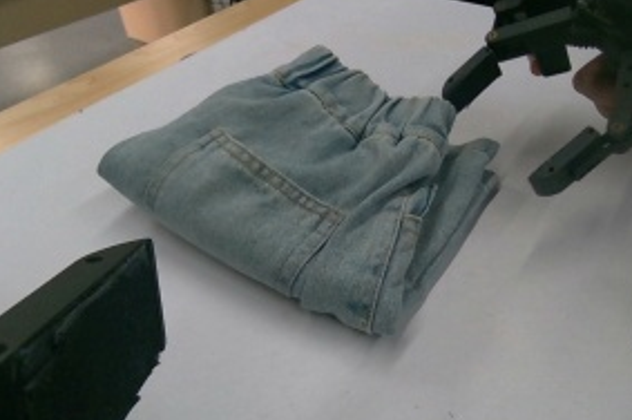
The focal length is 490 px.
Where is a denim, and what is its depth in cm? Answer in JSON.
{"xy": [307, 177], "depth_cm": 26.0}
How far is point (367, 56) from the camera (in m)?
0.46
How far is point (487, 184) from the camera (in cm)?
31.0
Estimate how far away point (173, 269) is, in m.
0.28
